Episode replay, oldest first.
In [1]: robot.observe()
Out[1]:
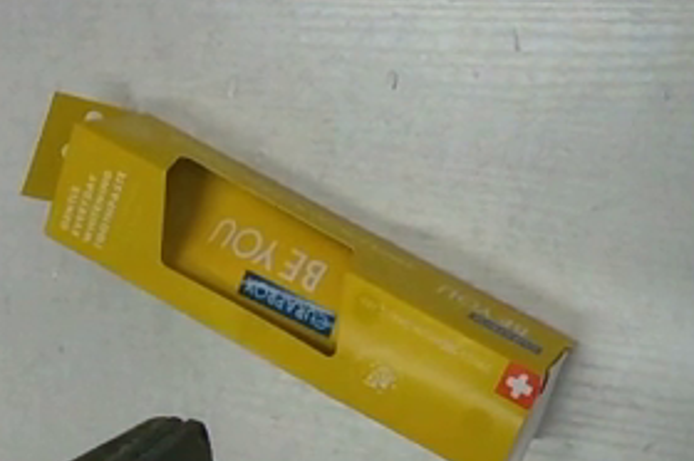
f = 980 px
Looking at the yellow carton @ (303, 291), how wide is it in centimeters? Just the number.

5

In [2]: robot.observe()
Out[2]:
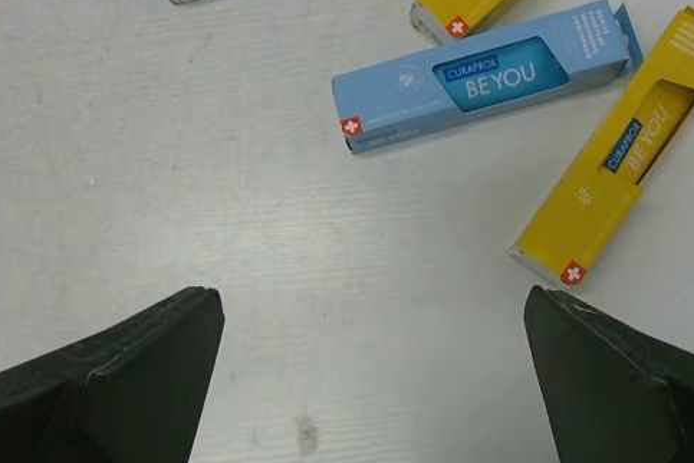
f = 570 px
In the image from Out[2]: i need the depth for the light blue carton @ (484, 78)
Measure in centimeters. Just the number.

31

